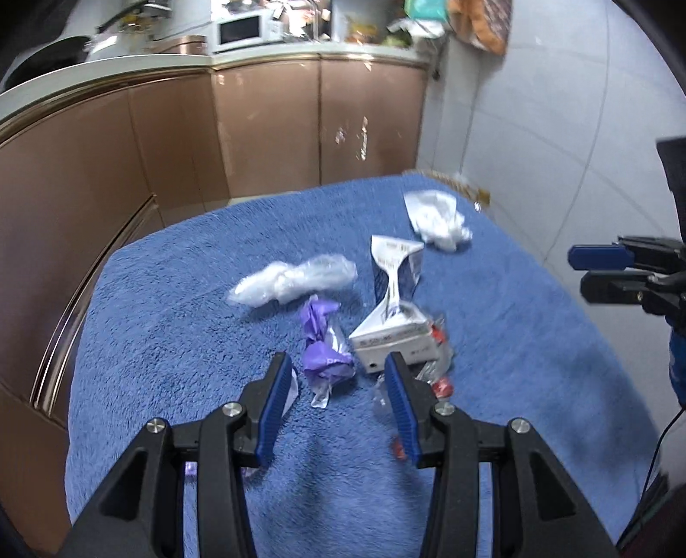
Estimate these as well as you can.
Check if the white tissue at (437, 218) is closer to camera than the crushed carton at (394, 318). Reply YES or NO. NO
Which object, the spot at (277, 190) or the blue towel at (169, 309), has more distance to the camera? The spot at (277, 190).
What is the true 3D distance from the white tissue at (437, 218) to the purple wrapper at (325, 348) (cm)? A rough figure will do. Just about 21 centimeters.
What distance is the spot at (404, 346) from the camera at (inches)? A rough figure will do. Maybe 6 inches.
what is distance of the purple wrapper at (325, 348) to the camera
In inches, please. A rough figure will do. 7 inches.
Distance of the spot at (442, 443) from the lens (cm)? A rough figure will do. 6 centimeters or so.
